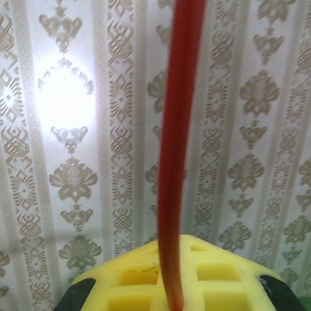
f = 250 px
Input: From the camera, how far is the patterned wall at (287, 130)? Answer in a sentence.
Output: Seen from the camera, the patterned wall at (287, 130) lies at a depth of 41.2 cm.
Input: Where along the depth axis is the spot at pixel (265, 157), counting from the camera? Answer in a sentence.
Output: In camera coordinates, the spot at pixel (265, 157) has a depth of 42.5 cm.
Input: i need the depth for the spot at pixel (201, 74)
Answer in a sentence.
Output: The spot at pixel (201, 74) appears at a camera distance of 35.9 cm.
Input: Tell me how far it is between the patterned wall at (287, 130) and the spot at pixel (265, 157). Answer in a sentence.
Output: Going straight from the patterned wall at (287, 130) to the spot at pixel (265, 157) covers 5.9 cm.
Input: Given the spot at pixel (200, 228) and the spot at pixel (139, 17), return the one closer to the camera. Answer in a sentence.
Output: The spot at pixel (200, 228) and the spot at pixel (139, 17) differ in depth, and the closer of them is the spot at pixel (139, 17).
